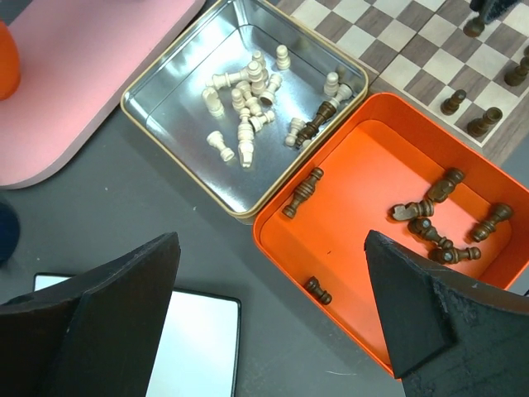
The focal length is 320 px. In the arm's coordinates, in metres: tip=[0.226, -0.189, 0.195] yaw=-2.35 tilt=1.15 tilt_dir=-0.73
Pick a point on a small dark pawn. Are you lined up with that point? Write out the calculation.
Small dark pawn: pixel (315, 285)
Where the gripper would land, going straight down: (292, 266)
Error right in the picture: about 0.021 m
Error up in the picture: about -0.019 m
Picture right, in the arm's axes = (cos(yaw), sin(yaw)) = (cos(-2.35), sin(-2.35)) = (-0.703, -0.711)
Picture up, in the arm's axes = (-sin(yaw), cos(yaw)) = (0.711, -0.703)
Move = error right * picture right + error up * picture up = 0.021 * (-0.703, -0.711) + (-0.019) * (0.711, -0.703) = (-0.028, -0.002) m
Target = tip + move = (0.226, -0.189) + (-0.028, -0.002) = (0.198, -0.191) m
Distance to move = sqrt((-0.028)^2 + (-0.002)^2) = 0.028 m
Lined up (within 0.02 m)? 0.028 >= 0.02, so no
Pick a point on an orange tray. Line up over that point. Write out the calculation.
Orange tray: pixel (381, 161)
Where the gripper would land, going straight down: (292, 266)
Error right in the picture: about 0.094 m
Error up in the picture: about 0.104 m
Picture right, in the arm's axes = (cos(yaw), sin(yaw)) = (cos(-2.35), sin(-2.35)) = (-0.703, -0.711)
Picture up, in the arm's axes = (-sin(yaw), cos(yaw)) = (0.711, -0.703)
Move = error right * picture right + error up * picture up = 0.094 * (-0.703, -0.711) + 0.104 * (0.711, -0.703) = (0.008, -0.140) m
Target = tip + move = (0.226, -0.189) + (0.008, -0.140) = (0.234, -0.329) m
Distance to move = sqrt(0.008^2 + (-0.140)^2) = 0.140 m
Lined up already (within 0.02 m)? 0.140 >= 0.02, so no
